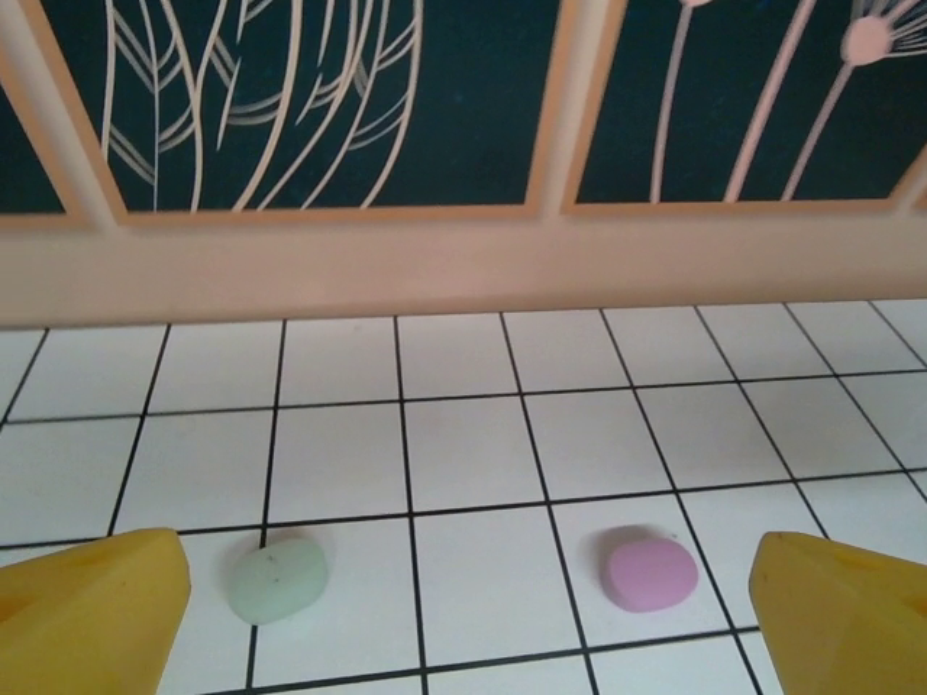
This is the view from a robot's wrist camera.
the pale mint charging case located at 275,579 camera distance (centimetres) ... 34.0
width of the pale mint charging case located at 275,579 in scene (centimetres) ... 4.3
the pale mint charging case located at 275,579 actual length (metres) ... 0.061
